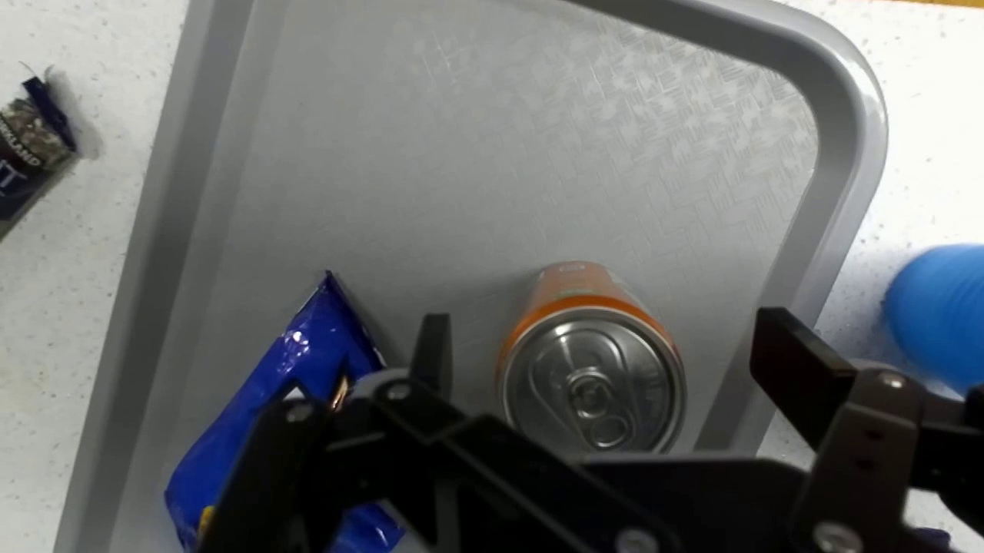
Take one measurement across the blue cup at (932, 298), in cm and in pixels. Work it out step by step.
Physical span ≈ 5.5 cm
Opposite edges: (932, 248), (932, 378)
Span in pixels = 378 − 248 = 130 px
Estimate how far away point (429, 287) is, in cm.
26.9
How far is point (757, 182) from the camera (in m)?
0.25
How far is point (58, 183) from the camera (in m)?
0.29
